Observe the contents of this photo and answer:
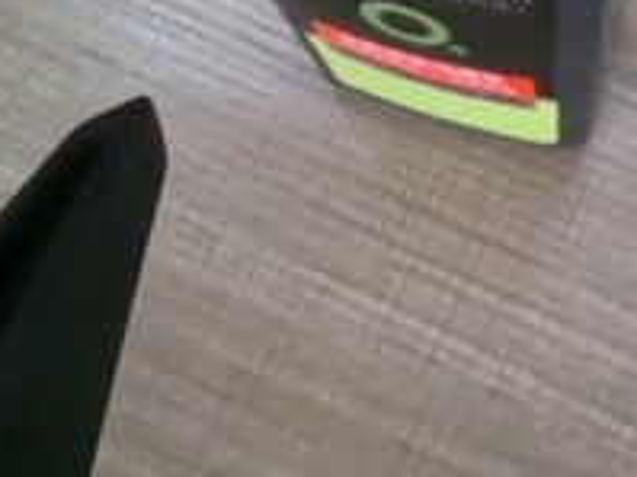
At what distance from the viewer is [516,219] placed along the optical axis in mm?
234

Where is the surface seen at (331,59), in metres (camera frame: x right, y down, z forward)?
(0.003, -0.038, 0.222)

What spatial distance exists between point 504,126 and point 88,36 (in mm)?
106

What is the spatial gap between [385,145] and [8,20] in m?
0.099

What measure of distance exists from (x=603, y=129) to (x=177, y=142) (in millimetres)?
100

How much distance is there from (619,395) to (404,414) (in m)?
0.047

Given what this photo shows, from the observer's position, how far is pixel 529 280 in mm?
231

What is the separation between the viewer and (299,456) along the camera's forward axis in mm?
234

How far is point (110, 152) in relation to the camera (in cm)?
11.4

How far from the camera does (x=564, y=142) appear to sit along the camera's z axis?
0.225m

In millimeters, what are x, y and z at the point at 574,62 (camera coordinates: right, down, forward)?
(44, -30, 173)

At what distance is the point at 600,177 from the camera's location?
0.762ft

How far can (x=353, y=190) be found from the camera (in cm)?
24.2

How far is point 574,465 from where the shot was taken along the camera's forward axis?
0.222 m

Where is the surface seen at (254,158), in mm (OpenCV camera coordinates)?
(-14, -19, 248)

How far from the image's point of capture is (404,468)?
22.9 centimetres
